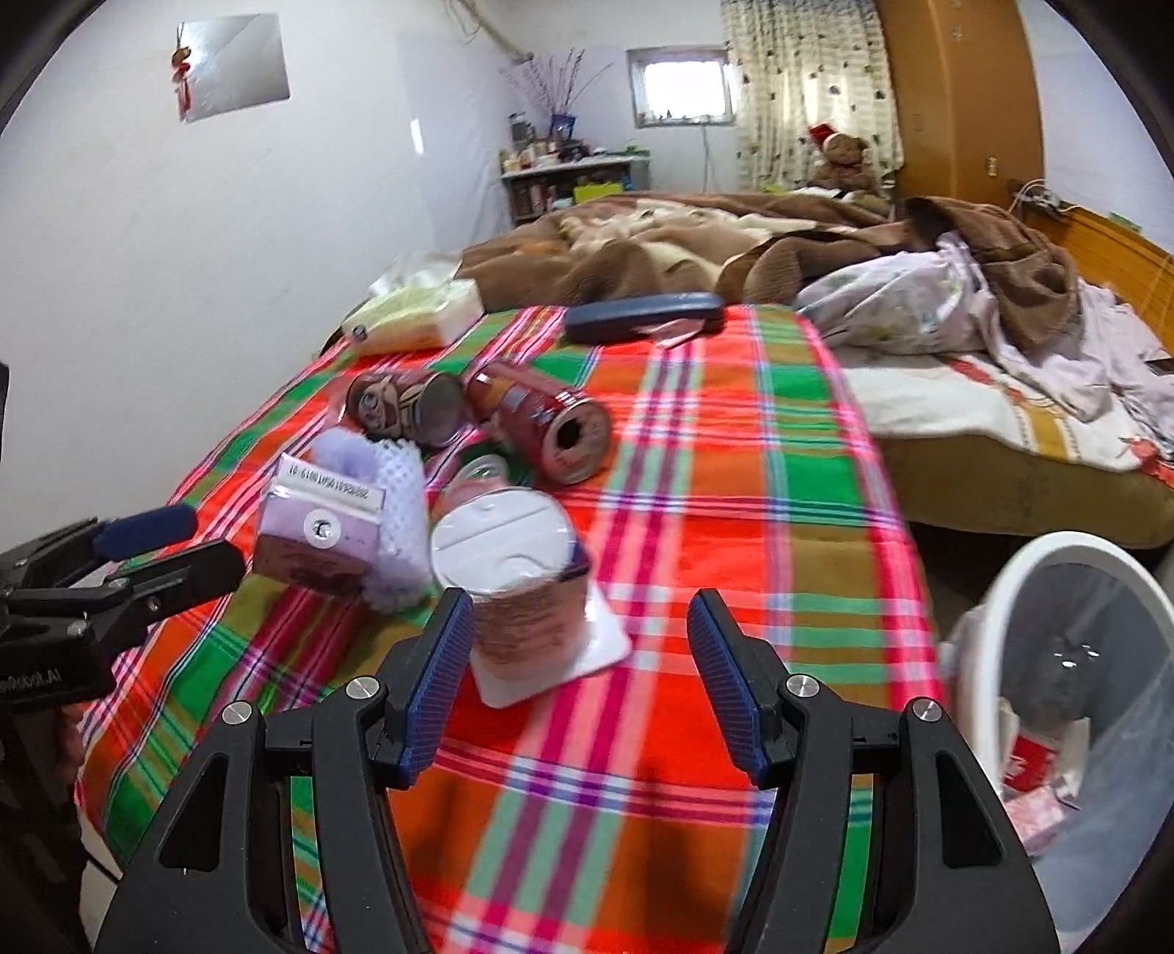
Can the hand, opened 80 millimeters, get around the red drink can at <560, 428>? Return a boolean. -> true
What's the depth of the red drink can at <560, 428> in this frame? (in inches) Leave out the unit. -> 8.9
